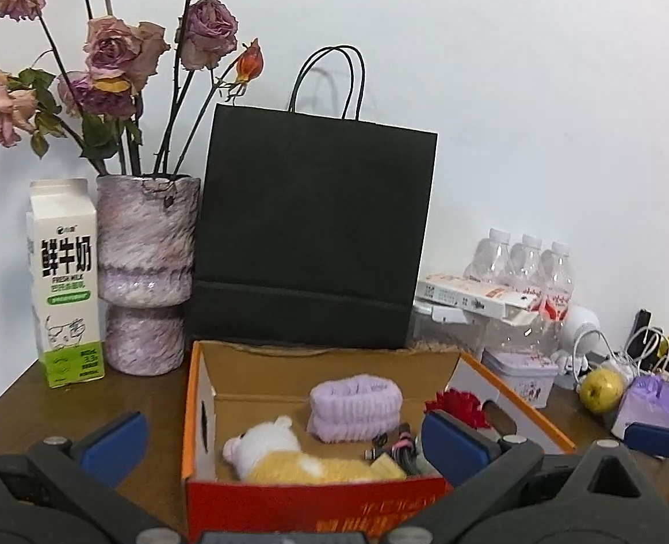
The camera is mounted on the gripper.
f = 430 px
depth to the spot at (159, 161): 41.3 centimetres.
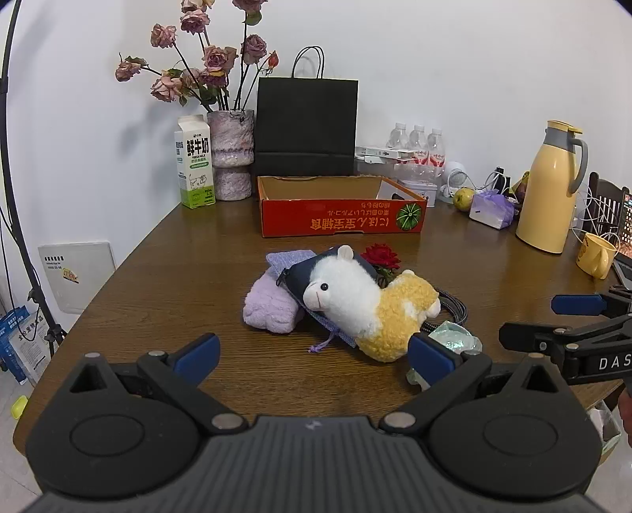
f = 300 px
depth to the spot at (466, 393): 6.9 centimetres.
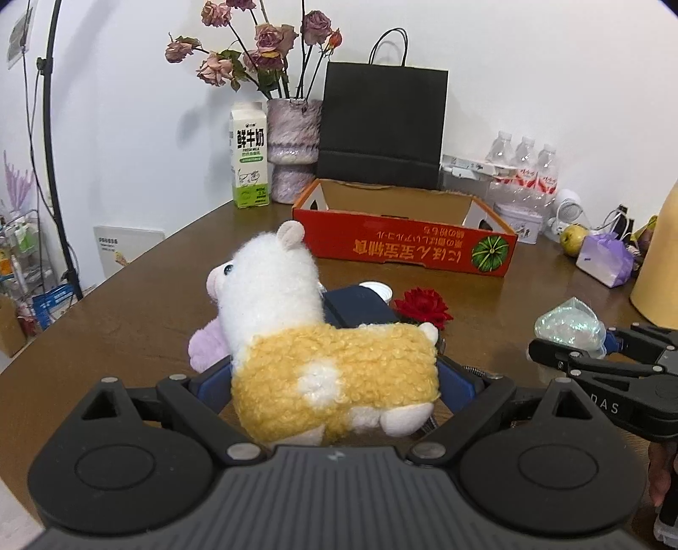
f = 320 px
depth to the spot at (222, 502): 4.2 centimetres.
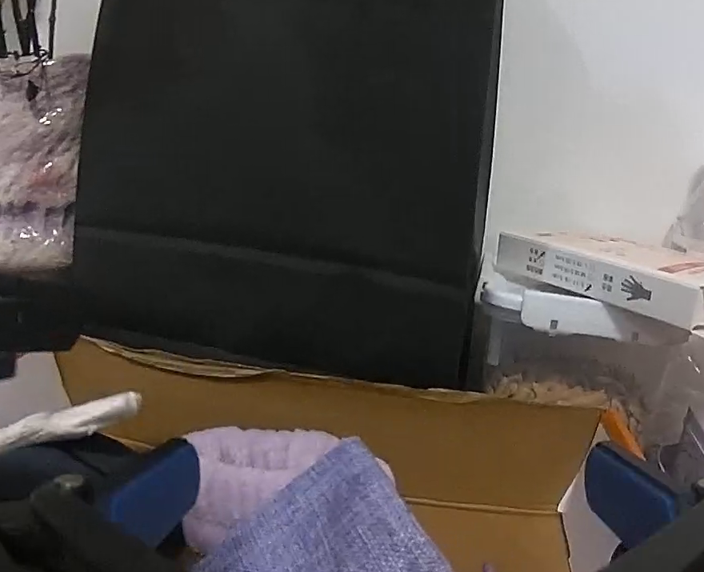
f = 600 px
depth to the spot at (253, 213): 31.8 centimetres.
